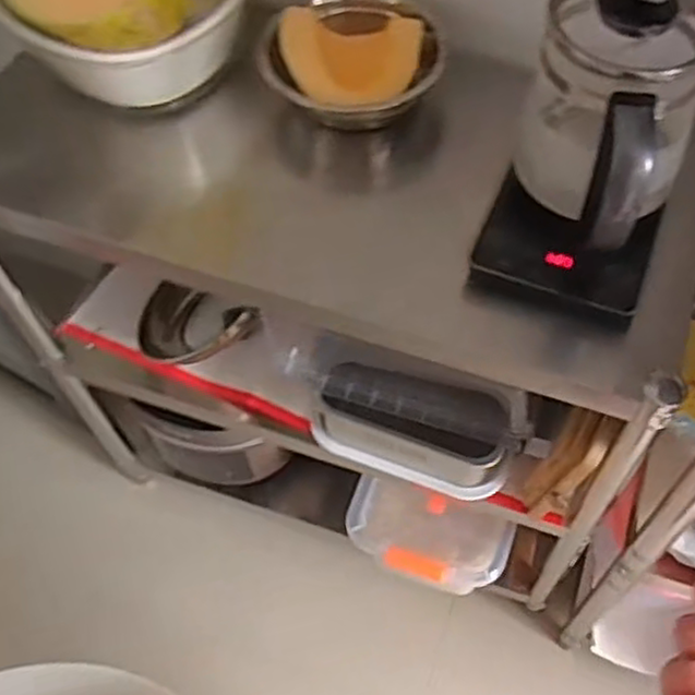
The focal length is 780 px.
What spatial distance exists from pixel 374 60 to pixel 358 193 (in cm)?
15.8

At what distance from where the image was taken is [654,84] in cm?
58.6

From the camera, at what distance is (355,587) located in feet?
4.897

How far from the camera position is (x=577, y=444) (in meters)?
0.804

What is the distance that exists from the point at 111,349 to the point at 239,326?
211mm

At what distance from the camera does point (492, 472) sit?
36.23 inches

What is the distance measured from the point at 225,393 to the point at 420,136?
44.9 cm

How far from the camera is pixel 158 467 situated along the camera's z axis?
4.823 feet

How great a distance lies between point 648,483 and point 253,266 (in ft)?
1.950

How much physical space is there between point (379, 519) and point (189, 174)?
0.553 metres

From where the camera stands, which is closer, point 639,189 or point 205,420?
point 639,189

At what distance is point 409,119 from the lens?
90.6cm

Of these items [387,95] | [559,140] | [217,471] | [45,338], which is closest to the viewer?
[559,140]

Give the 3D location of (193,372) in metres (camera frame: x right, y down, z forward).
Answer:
(-0.209, 0.035, 1.108)

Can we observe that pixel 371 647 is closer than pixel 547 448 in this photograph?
No

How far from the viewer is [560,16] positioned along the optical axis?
0.620m

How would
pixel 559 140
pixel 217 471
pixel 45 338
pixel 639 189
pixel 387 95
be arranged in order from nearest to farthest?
pixel 639 189, pixel 559 140, pixel 387 95, pixel 45 338, pixel 217 471

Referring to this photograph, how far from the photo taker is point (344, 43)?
839mm

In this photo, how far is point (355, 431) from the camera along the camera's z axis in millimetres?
952

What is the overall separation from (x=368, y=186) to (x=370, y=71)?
0.140m

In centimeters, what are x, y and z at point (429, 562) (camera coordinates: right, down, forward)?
(12.3, 32.1, 114.3)

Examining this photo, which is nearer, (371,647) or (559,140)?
(559,140)

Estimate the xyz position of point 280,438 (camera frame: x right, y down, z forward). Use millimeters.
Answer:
(-92, 129, 1121)
